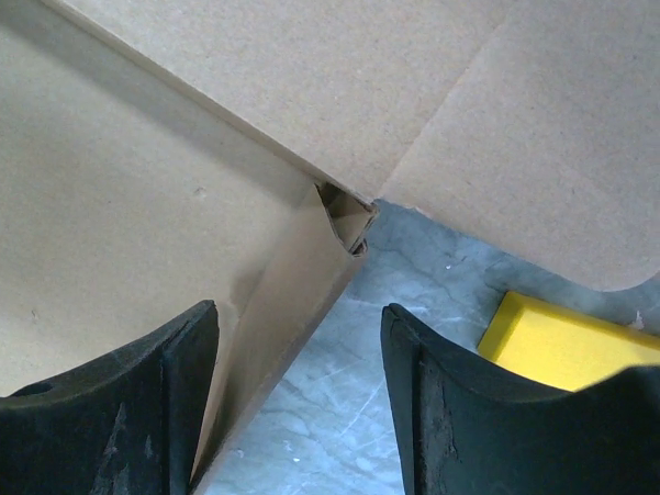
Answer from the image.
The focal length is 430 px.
Q1. Tell me whether the cardboard at (116, 206) is left or right of the end effector. Answer in a sentence.
A1. With the gripper as reference, the cardboard at (116, 206) sits to the left.

Q2. Is the fingertip distance to the yellow block at (561, 348) shorter than 20cm?
A2. yes

Q3. Approach-axis distance from fingertips to the cardboard at (116, 206), please. Answer in a sentence.
A3. Along the gripper's pointing direction, the cardboard at (116, 206) lies ahead of the fingertips by 2.6cm.

